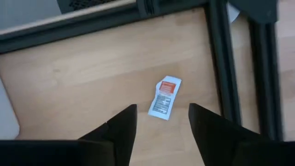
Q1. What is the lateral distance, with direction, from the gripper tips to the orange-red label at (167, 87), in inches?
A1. Right 0.7 inches.

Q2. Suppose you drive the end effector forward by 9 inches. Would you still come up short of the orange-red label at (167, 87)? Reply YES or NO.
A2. NO.

